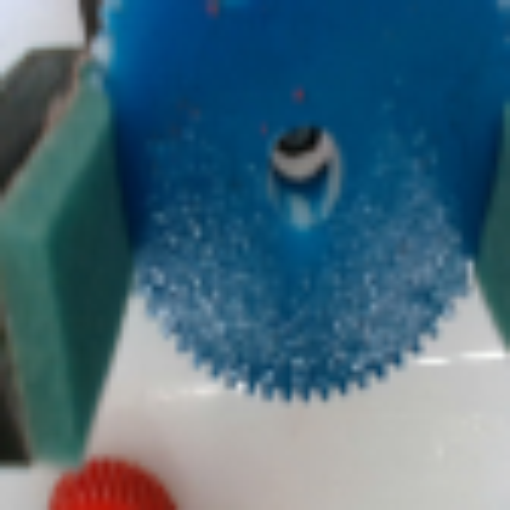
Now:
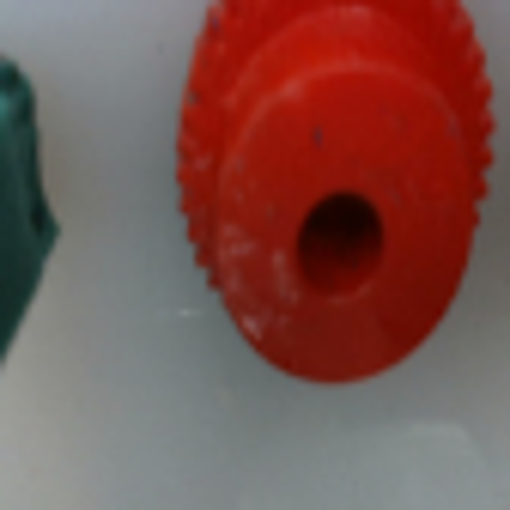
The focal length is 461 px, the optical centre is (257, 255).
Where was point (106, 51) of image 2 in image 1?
out of view
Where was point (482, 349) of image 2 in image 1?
out of view
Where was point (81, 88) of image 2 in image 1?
out of view
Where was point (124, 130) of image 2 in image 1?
out of view
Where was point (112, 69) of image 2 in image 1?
out of view
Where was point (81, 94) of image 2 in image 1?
out of view
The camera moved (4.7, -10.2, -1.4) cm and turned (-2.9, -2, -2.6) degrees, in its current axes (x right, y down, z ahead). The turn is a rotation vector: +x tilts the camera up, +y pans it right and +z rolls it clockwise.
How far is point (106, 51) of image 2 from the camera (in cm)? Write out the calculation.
In image 1: out of view, so can't triangulate
Estimated depth ≈ 24.5 cm
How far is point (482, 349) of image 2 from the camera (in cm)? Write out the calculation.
In image 1: out of view, so can't triangulate
Estimated depth ≈ 30.6 cm
